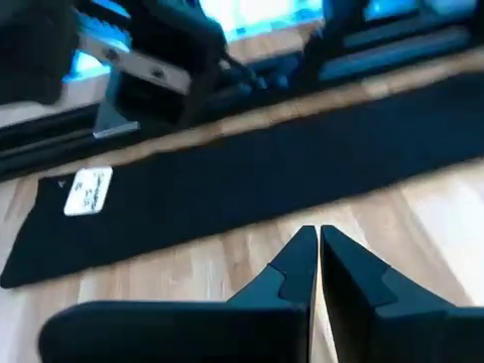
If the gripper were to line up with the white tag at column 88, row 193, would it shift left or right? left
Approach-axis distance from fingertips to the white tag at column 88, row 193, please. 0.189 metres
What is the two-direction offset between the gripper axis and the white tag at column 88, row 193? left 0.201 metres, down 0.055 metres
